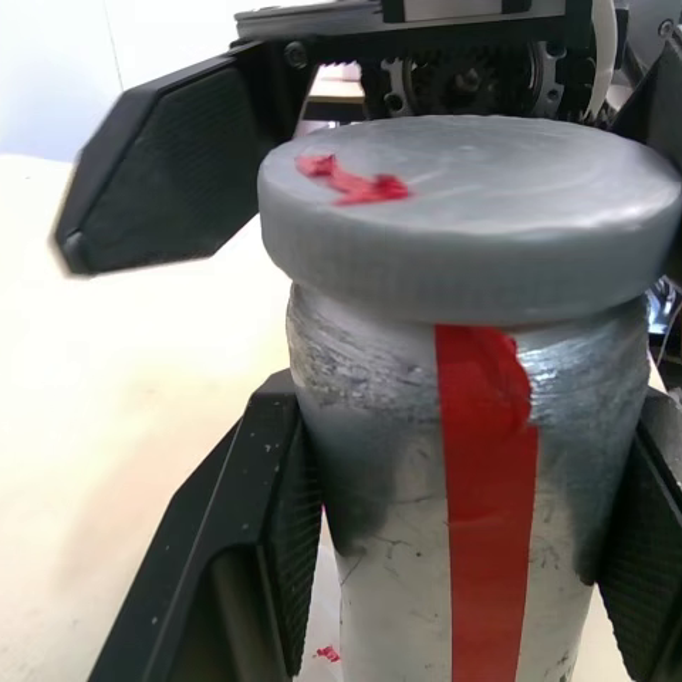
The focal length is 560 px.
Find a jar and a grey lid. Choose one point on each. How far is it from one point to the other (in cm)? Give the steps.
Jar: pixel (381, 540), depth ≈ 7.1 cm
Grey lid: pixel (472, 199), depth ≈ 5.8 cm
Gap across the image ≈ 4.1 cm
Depth gap = 7.1 - 5.8 = 1.3 cm
Total distance = sqrt(gap across the image^2 + depth gap^2) = sqrt(4.1^2 + 1.3^2) = 4.3 cm
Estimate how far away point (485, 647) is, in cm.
7.7
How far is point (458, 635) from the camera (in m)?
0.076
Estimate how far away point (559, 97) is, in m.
0.116
